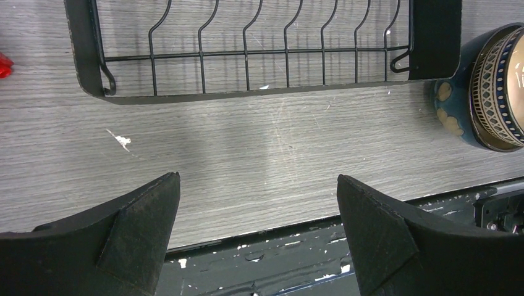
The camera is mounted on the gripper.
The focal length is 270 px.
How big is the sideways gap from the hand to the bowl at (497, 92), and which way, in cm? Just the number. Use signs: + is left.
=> -19.8
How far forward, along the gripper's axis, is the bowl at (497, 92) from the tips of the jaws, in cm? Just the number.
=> 9.5
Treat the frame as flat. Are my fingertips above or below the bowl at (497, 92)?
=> below
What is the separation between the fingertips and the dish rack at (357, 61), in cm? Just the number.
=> 17.1
